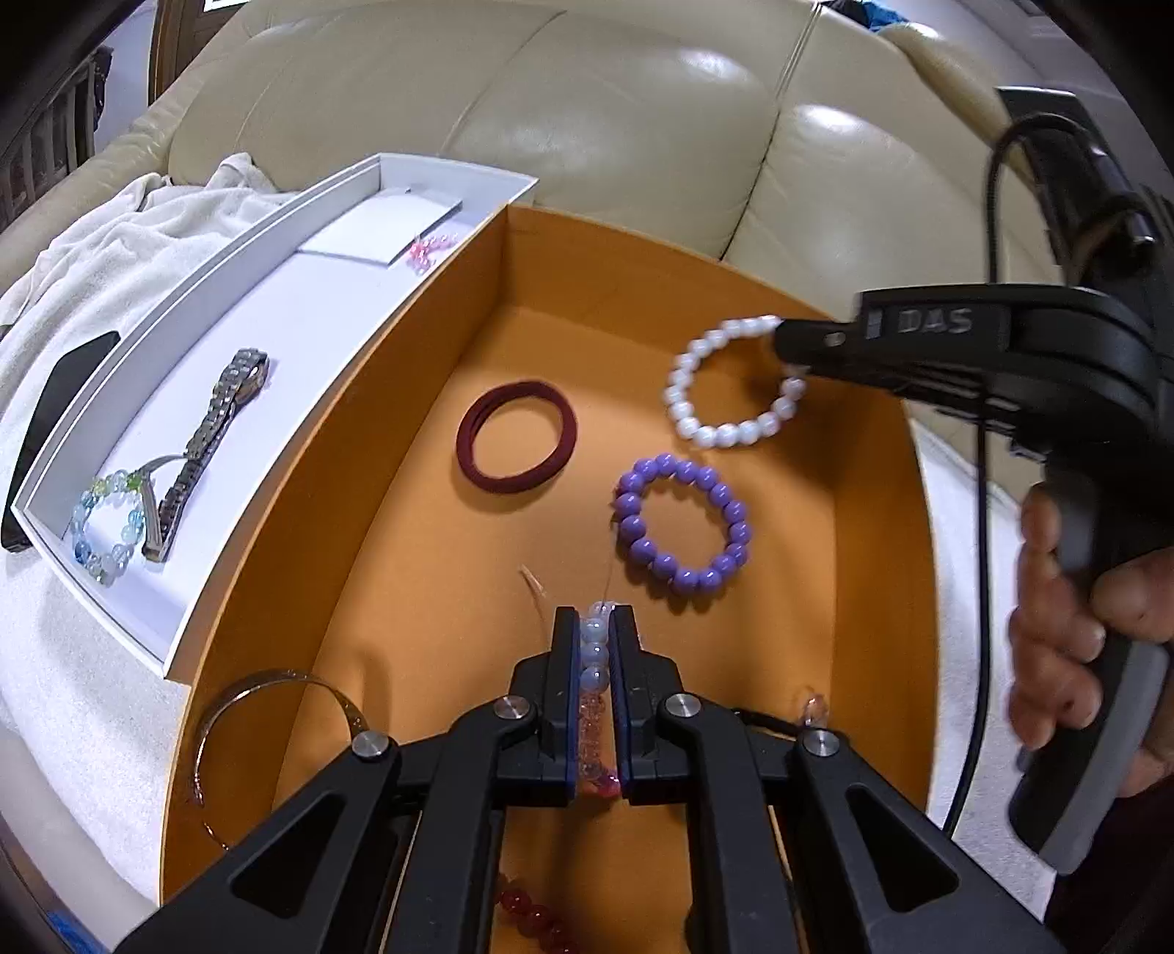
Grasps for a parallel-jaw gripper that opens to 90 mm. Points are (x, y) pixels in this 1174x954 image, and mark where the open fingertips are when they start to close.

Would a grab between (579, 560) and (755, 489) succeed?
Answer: No

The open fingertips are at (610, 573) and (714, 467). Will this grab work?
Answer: No

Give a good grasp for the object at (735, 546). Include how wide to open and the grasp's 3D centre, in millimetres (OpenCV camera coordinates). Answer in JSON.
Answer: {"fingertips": [[604, 458], [754, 593]], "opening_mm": 79, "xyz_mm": [36, 9, 171]}

